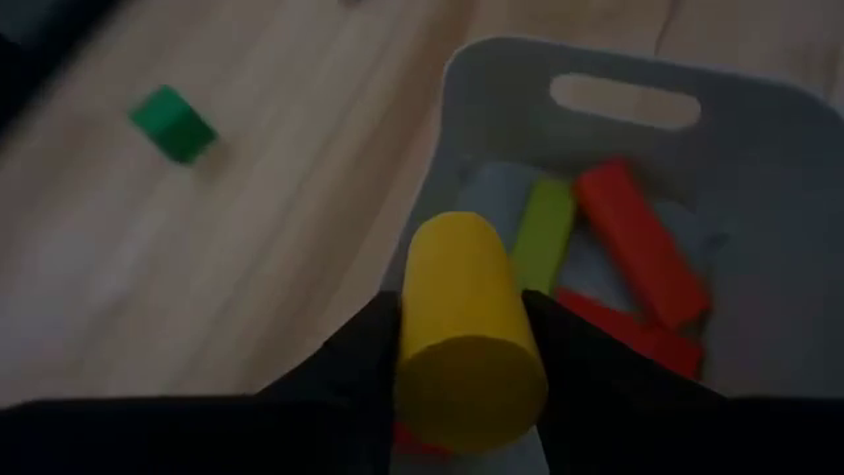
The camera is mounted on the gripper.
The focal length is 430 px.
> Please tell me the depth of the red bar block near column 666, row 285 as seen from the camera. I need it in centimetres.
18.2
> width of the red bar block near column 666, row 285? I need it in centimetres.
2.6
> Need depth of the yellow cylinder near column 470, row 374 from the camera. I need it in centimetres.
7.8
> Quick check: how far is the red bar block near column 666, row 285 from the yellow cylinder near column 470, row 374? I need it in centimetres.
14.1
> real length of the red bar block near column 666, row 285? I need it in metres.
0.078
